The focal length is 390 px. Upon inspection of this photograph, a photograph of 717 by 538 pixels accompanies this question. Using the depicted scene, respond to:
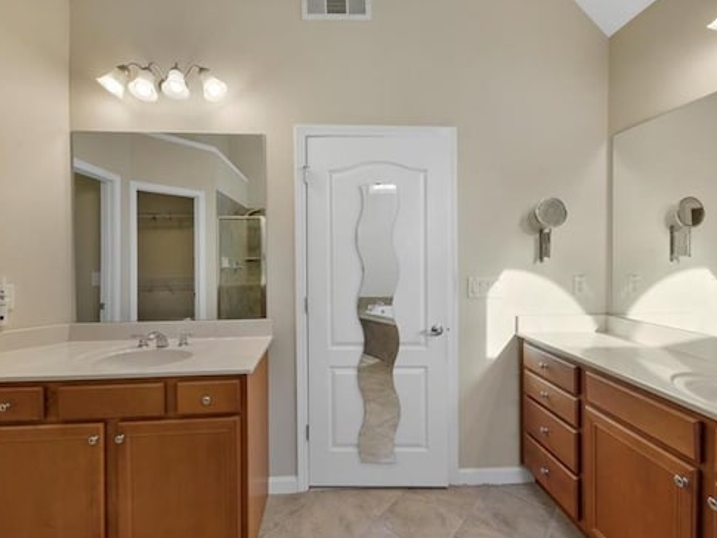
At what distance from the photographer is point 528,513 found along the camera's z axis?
207 cm

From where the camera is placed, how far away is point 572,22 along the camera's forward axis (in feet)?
7.58

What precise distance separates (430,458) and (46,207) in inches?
101

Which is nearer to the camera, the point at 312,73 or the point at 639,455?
the point at 639,455

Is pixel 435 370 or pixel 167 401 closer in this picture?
pixel 167 401

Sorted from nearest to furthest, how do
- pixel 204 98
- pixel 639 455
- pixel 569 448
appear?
pixel 639 455, pixel 569 448, pixel 204 98

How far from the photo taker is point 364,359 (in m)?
2.31

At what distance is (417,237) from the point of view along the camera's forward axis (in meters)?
2.30

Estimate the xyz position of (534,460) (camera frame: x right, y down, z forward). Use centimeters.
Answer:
(100, 109, 221)

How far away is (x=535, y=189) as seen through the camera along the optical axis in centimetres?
234

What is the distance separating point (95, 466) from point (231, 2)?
2443mm

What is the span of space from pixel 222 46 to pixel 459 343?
7.30 ft

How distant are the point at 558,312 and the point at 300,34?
7.43 ft

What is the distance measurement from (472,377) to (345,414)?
795 mm

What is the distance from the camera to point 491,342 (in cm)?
235

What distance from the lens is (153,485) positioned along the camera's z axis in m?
1.61

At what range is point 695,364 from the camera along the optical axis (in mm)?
1747

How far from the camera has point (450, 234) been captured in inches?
91.1

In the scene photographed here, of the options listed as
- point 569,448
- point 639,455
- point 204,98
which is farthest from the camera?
point 204,98

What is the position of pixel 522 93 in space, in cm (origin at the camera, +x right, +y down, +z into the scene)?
(99, -105, 232)

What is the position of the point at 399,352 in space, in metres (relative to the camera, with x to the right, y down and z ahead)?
(0.25, 0.50, 2.31)

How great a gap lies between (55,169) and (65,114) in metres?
0.33

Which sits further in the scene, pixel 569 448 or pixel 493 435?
pixel 493 435
